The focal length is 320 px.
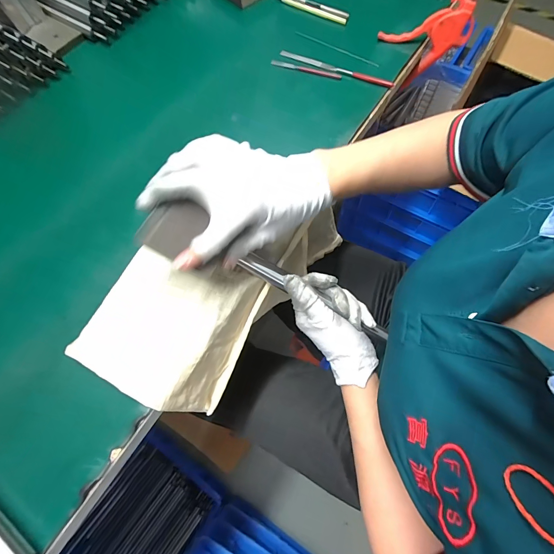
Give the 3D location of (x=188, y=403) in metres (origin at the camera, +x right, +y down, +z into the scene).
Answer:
(-0.083, 0.121, 0.316)

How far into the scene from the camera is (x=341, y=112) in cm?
42.6

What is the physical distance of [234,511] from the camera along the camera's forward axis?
0.766m

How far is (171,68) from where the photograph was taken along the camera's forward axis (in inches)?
20.52

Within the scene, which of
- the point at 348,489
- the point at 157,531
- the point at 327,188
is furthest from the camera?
the point at 157,531

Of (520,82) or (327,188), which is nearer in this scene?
(327,188)

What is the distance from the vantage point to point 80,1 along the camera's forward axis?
48.4 cm

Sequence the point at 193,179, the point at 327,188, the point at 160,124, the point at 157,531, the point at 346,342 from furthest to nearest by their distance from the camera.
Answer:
1. the point at 157,531
2. the point at 160,124
3. the point at 346,342
4. the point at 327,188
5. the point at 193,179

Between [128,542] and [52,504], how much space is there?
0.736m

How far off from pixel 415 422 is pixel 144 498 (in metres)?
0.896

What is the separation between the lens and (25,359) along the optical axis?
0.334 meters

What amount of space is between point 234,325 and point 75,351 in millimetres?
142

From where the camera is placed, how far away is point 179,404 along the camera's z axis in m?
0.309

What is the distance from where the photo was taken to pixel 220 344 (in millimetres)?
325

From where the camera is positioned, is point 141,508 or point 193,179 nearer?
point 193,179

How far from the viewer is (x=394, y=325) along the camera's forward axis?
0.878 ft

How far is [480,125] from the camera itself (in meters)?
0.275

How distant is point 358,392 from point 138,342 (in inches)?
8.57

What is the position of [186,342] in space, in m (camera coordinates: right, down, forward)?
(-0.085, 0.062, 0.310)

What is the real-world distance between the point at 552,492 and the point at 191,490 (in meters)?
0.888

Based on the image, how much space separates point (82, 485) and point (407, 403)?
26.4 cm

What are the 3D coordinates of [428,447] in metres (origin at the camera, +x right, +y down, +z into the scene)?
(0.097, 0.109, 0.199)

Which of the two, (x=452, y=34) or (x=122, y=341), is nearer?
(x=122, y=341)
